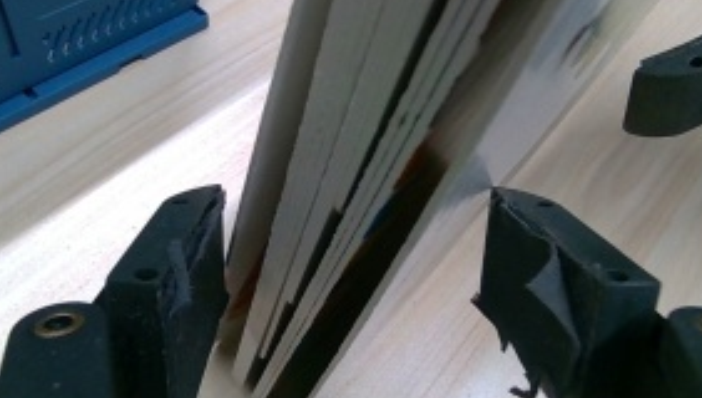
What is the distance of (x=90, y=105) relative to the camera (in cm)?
20.3

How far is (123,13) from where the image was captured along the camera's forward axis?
207 millimetres

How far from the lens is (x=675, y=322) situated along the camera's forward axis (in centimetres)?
7.0

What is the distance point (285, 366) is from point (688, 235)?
190 mm

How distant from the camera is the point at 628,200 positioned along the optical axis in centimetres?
24.0

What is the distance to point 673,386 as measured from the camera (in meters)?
0.067

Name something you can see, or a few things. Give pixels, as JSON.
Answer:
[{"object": "book", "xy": [382, 128]}]

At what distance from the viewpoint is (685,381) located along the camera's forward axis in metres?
0.063

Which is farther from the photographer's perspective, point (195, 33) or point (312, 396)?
point (195, 33)

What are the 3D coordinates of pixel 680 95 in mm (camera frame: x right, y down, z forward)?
(79, -25, 135)

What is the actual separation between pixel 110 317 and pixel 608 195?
0.223 m

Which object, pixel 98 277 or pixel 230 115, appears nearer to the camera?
pixel 98 277

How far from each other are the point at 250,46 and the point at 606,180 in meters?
0.168

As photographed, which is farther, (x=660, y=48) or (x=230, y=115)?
(x=660, y=48)

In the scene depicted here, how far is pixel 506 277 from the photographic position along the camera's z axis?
0.100 metres

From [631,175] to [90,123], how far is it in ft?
0.752

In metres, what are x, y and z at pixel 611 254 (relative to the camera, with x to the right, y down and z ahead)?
(0.038, 0.008, 0.081)

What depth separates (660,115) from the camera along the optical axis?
0.141 m
